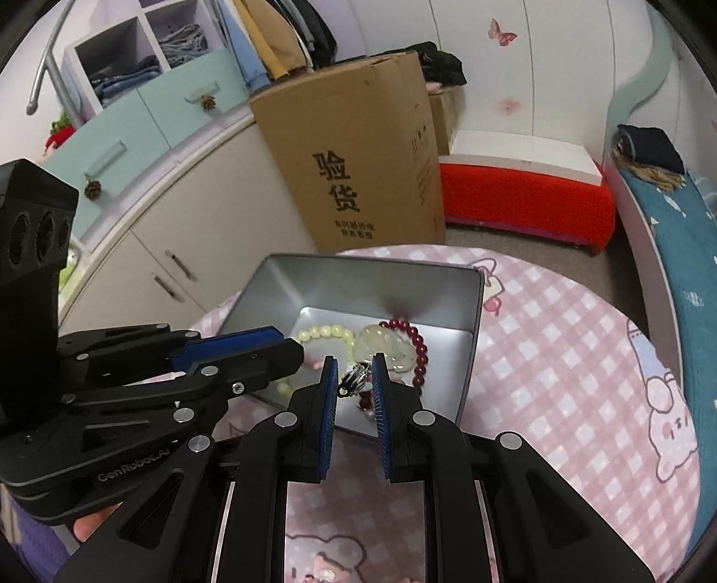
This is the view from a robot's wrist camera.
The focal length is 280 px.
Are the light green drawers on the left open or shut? The light green drawers are shut.
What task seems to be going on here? Handling beaded jewelry with a gripper
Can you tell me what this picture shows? A black gripper reaches over a gray metal tray of beaded jewelry on a pink checkered tablecloth, with a cardboard box, cabinets and clothes in the room behind.
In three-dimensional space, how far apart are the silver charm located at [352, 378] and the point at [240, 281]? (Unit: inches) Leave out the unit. 32.3
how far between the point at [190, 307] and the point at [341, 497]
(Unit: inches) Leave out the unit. 28.7
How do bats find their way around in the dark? Many bats use echolocation, making high-pitched sounds and listening for the echoes.
